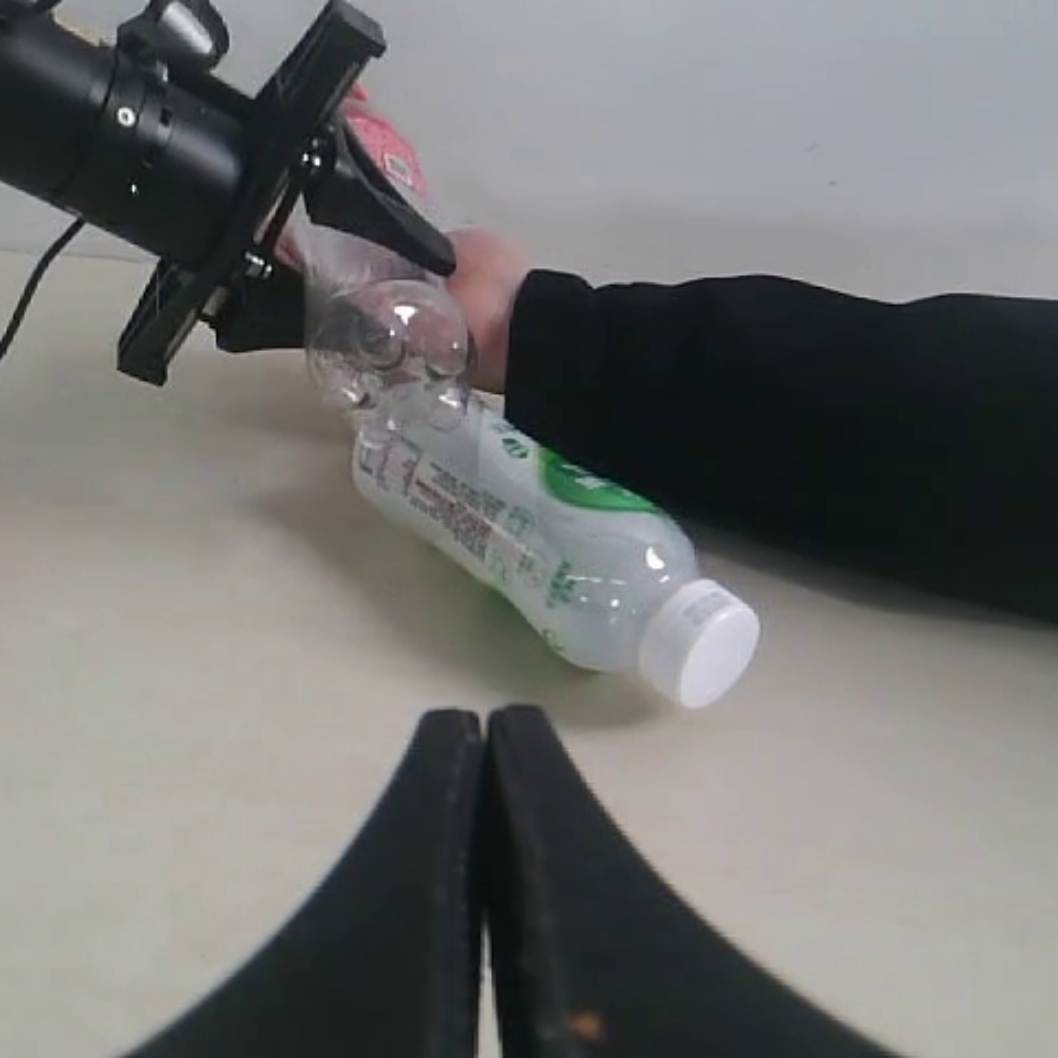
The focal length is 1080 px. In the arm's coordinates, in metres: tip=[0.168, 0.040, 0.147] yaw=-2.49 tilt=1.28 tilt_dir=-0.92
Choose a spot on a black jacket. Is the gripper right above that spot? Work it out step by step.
Black jacket: pixel (975, 450)
Going straight down, the gripper lands: below the picture
Gap right in the picture ≈ 0.189 m
Gap up in the picture ≈ 0.252 m
Picture right, in the arm's axes = (cos(yaw), sin(yaw)) = (cos(-2.49), sin(-2.49)) = (-0.795, -0.606)
Picture up, in the arm's axes = (-sin(yaw), cos(yaw)) = (0.606, -0.795)
Move = gap right × picture right + gap up × picture up = 0.189 × (-0.795, -0.606) + 0.252 × (0.606, -0.795) = (0.002, -0.315) m
Target = tip + move = (0.168, 0.040) + (0.002, -0.315) = (0.170, -0.275) m
Distance to move = √(0.002² + (-0.315)²) = 0.315 m
Lined up (within 0.02 m)? 0.315 ≥ 0.02, so no
